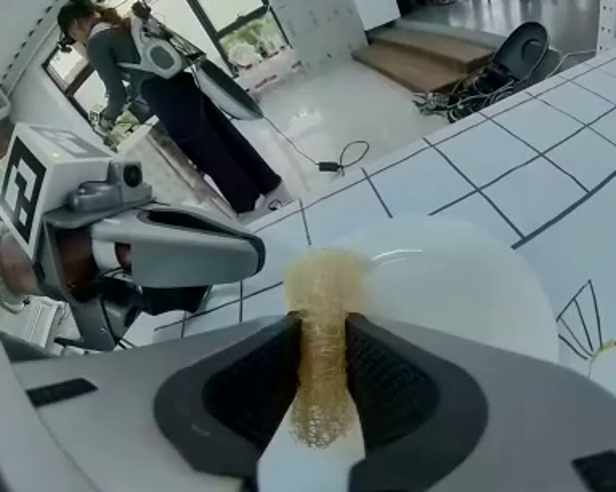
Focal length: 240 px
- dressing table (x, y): No dressing table visible
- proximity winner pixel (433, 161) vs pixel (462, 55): Pixel (433, 161)
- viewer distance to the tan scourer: 107 millimetres
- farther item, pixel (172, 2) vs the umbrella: Not in this picture
